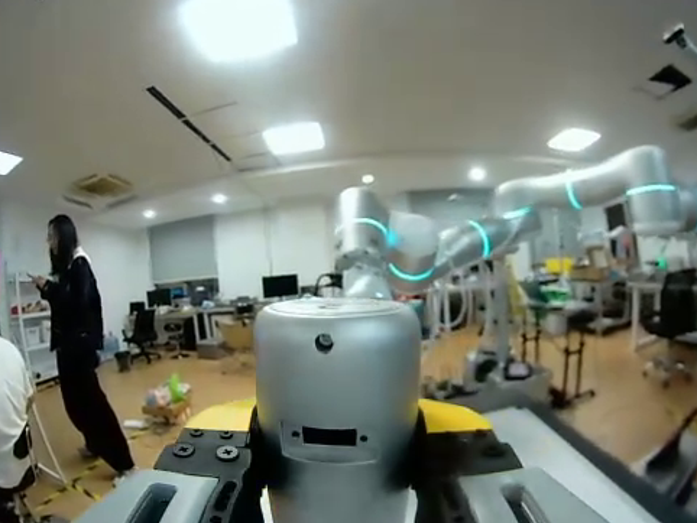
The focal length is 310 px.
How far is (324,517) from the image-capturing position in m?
0.07

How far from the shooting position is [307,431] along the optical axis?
7.2 centimetres

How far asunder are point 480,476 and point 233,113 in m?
2.93

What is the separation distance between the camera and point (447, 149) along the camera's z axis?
3.76 meters

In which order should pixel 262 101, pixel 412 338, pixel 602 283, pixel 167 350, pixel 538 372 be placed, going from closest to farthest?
pixel 412 338 < pixel 538 372 < pixel 262 101 < pixel 602 283 < pixel 167 350

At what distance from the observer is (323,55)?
1.83 m

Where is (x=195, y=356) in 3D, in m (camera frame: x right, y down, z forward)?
(-2.500, 1.541, 4.415)

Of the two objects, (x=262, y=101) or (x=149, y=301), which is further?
(x=149, y=301)

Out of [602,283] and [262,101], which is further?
[602,283]

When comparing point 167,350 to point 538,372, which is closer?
point 538,372

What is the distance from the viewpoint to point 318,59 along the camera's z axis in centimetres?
187.5

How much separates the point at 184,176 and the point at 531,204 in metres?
4.04

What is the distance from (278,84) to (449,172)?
312.8cm

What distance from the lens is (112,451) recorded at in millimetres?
1103

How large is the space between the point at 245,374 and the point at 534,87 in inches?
176.00

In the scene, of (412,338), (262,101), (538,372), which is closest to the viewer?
(412,338)

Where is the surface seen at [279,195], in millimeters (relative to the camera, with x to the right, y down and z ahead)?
(-1121, -1083, 4866)

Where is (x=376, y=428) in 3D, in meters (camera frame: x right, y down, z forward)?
(0.008, 0.044, 0.072)

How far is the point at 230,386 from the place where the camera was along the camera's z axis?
9.932 ft

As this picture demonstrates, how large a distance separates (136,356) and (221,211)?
117.35 inches

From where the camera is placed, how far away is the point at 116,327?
4205mm

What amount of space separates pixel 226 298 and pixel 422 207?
3.69m

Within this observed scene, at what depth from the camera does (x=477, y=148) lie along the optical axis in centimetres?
367.9
